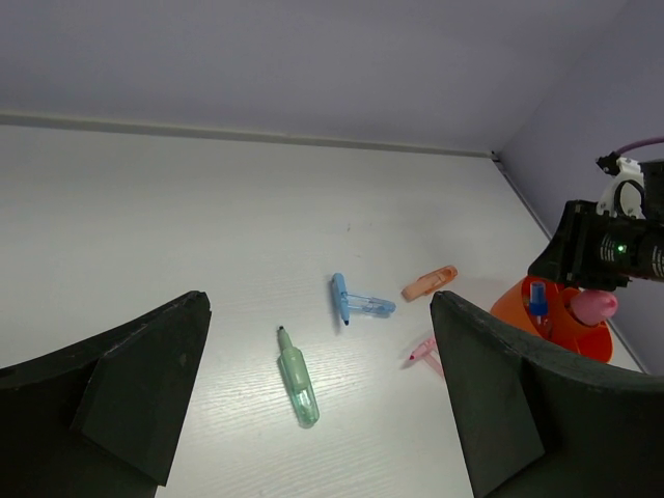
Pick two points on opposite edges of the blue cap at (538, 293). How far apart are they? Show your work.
Physical size ~ 4.3 cm
Opposite edges: (538, 281), (538, 315)
Size in pixels = 315 - 281 = 34 px
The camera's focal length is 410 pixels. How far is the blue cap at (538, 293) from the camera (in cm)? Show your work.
Depth = focal length * physical size / size in pixels = 410 * 4.3 / 34 = 51.9 cm
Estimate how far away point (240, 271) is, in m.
0.516
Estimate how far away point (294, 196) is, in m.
0.631
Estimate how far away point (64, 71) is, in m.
0.547
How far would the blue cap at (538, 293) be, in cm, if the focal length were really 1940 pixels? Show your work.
Depth = focal length * physical size / size in pixels = 1940 * 4.3 / 34 = 245.4 cm
